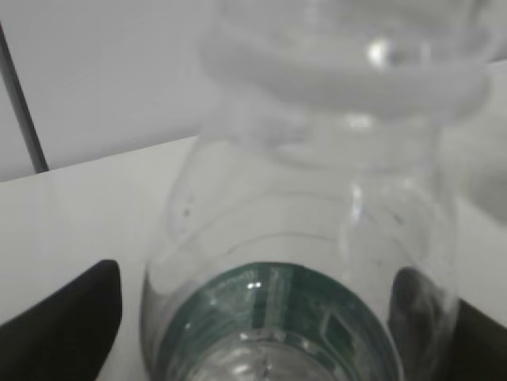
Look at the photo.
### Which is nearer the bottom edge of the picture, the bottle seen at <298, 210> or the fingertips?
The fingertips are closer to the bottom edge than the bottle seen at <298, 210>.

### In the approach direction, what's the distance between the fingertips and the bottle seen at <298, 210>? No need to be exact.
About 12 centimeters, forward only.

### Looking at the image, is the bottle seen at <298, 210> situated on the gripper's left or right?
That's right.

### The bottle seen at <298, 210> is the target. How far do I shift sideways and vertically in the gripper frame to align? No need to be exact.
Move 3 centimeters to the right and 4 centimeters down.

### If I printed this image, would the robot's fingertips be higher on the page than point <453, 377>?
Yes.

